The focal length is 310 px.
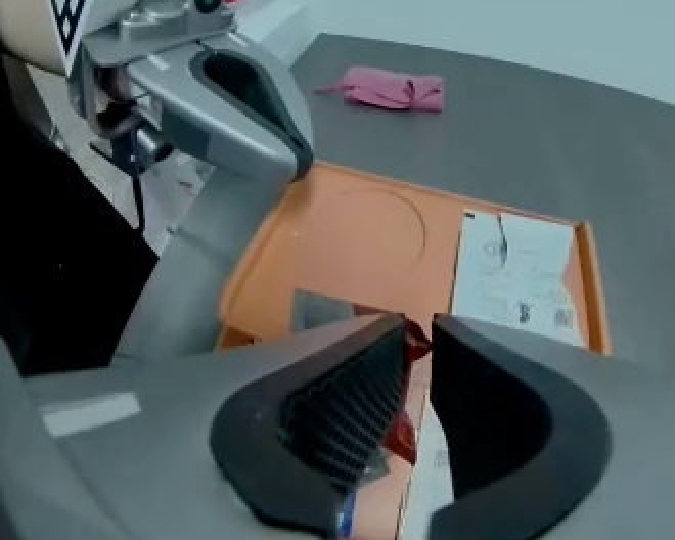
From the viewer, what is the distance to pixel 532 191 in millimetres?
318

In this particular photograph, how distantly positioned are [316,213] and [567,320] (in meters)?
0.20

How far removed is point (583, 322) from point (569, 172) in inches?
10.42

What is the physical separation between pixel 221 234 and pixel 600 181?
0.48 metres

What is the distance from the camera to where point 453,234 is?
0.23 metres

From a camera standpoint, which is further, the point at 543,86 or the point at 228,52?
the point at 543,86

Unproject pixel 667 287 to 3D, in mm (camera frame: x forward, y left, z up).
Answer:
(232, -358, -52)

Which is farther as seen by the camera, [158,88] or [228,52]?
[228,52]

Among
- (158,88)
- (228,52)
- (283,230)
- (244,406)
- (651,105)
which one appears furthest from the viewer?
(651,105)

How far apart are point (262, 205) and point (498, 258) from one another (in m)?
0.25

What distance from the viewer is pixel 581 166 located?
0.33 meters

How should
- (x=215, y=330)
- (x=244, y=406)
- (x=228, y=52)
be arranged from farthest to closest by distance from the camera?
1. (x=215, y=330)
2. (x=228, y=52)
3. (x=244, y=406)

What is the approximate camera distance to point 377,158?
0.37 m

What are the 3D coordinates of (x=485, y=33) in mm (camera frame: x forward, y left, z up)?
(431, -273, 453)

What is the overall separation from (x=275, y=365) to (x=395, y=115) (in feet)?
1.36

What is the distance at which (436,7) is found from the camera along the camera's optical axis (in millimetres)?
422

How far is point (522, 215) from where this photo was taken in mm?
217

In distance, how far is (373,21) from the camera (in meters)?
0.50

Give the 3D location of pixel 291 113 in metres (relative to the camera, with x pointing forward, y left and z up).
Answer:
(0.179, 0.033, 0.094)

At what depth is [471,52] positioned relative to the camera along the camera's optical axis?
48.0 centimetres

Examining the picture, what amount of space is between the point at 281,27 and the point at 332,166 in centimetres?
35.0

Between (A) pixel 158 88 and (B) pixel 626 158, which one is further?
(B) pixel 626 158

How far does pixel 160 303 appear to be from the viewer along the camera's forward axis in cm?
30.3
